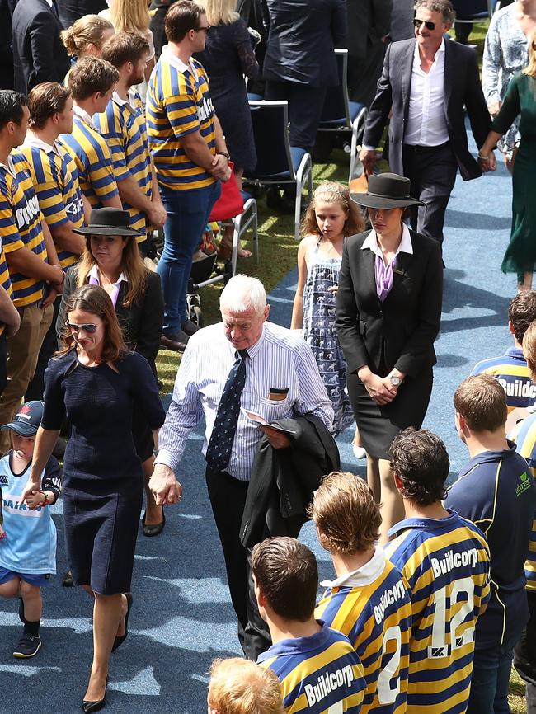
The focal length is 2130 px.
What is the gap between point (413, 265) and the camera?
10523mm

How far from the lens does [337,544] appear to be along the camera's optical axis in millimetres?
6891

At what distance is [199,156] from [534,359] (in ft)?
19.7

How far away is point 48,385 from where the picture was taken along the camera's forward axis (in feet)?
30.6

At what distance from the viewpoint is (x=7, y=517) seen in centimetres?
1021

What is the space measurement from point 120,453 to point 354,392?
2176mm

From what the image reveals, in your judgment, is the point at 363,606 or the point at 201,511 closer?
the point at 363,606

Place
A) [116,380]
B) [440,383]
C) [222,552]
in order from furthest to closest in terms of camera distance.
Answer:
[440,383] → [222,552] → [116,380]

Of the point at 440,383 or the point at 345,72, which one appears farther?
the point at 345,72

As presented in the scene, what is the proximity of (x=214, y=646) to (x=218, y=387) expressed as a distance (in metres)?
1.61

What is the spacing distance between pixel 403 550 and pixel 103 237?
12.4 ft

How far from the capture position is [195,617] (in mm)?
10633

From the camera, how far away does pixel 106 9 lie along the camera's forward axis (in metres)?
17.2

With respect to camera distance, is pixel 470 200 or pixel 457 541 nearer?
pixel 457 541

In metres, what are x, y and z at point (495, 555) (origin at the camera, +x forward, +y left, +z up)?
(7.92, -0.84, -0.74)

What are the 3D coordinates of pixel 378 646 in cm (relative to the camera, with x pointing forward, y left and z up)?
(679, -35, -92)

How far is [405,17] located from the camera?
73.5 ft

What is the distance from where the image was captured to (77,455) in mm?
9273

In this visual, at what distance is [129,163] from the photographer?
527 inches

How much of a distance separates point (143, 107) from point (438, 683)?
8.21 metres

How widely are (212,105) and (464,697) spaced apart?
8.34 meters

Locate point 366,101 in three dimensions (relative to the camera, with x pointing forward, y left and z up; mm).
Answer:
(22547, -1043, 2702)

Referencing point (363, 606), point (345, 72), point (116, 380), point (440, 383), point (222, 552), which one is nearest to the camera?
point (363, 606)
